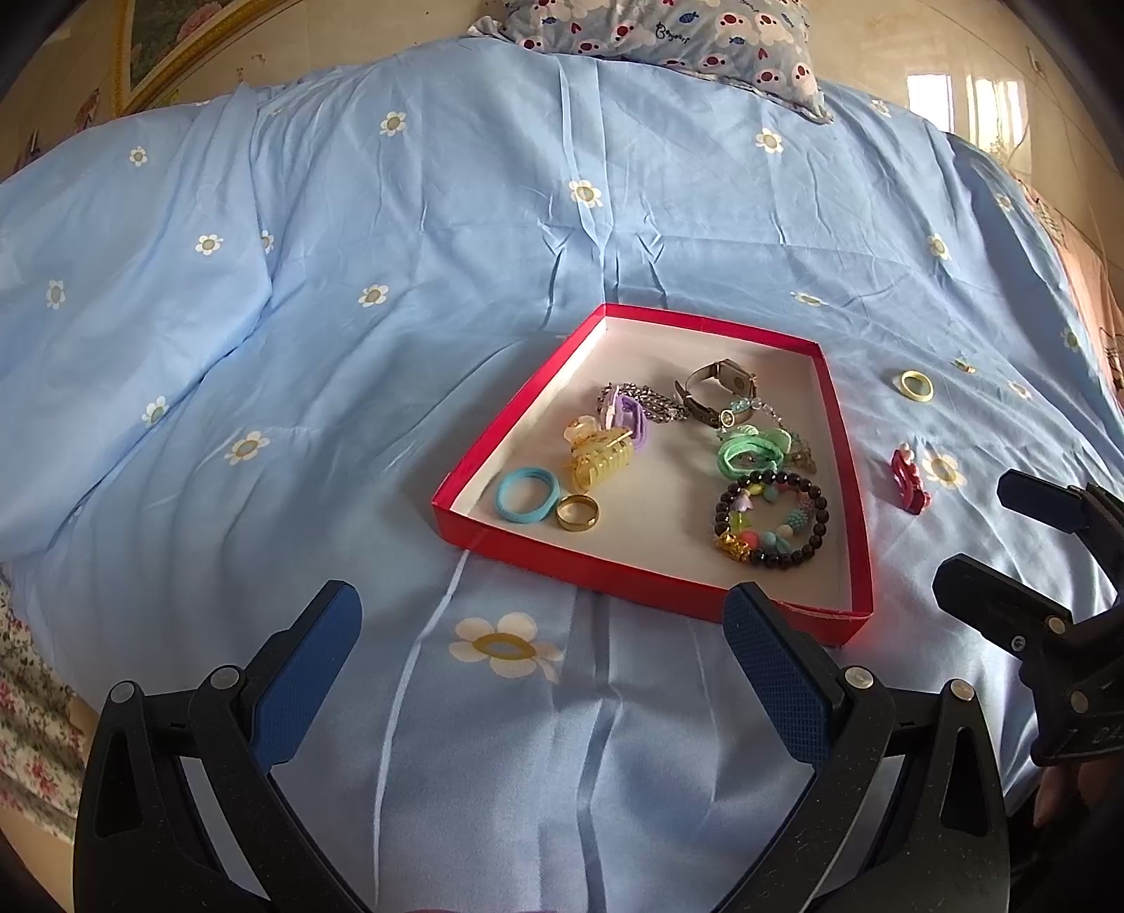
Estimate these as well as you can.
Prompt: Which would survive longer if the image were gradually cropped from the left: the watch at column 728, row 372 or the jewelry at column 536, row 473?
Response: the watch

Prompt: After rotating the image a quarter turn to the right, would the watch at column 728, row 372 sit below or above the jewelry at column 536, row 473?
Response: below

